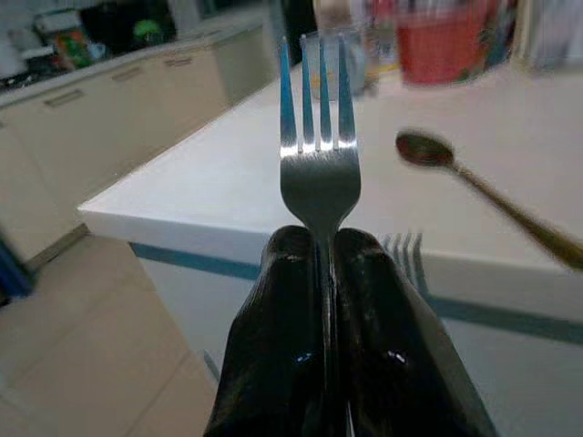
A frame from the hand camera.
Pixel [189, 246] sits 29.8 cm from the camera.
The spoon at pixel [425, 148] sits 28.4 cm from the camera.
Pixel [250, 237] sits 25.5 cm from the camera.
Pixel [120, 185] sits 39.1 cm from the camera.
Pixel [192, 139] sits 47.3 cm from the camera.
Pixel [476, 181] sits 23.8 cm from the camera.
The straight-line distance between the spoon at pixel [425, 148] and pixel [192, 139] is 30.1 cm.
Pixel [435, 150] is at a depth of 28.0 cm.
